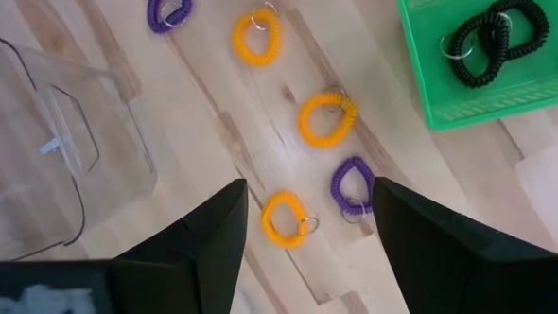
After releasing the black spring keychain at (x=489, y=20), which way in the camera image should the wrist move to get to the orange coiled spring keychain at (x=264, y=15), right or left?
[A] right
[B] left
[B] left
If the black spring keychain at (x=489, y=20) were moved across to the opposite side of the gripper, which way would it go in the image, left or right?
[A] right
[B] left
[B] left
